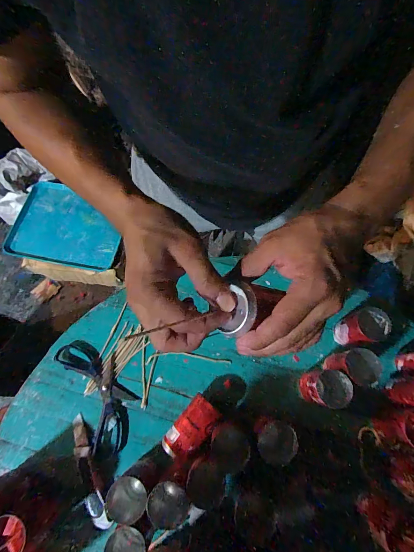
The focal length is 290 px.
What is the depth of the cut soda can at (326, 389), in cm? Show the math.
Edges: (298, 389), (353, 389)
Actual size across the view ≈ 8.5 cm
Apparent size = 353 - 298 = 55 px
Depth = focal length * actual size / apparent size = 290 * 8.5 / 55 = 44.8 cm
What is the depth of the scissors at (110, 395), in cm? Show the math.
Edges: (77, 339), (121, 451)
Actual size across the view ≈ 21.0 cm
Apparent size = sqrt((121 - 77)^2 + (451 - 339)^2) = 120 px
Depth = focal length * actual size / apparent size = 290 * 21.0 / 120 = 50.8 cm
